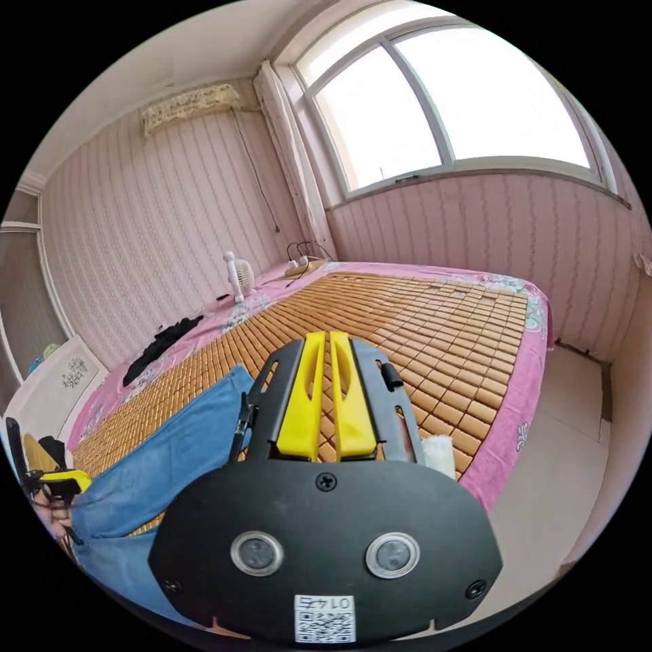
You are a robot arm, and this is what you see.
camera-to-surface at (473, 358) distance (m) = 0.29
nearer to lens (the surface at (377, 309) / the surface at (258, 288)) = surface at (377, 309)
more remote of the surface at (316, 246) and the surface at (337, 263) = surface at (316, 246)
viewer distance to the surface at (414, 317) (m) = 0.47
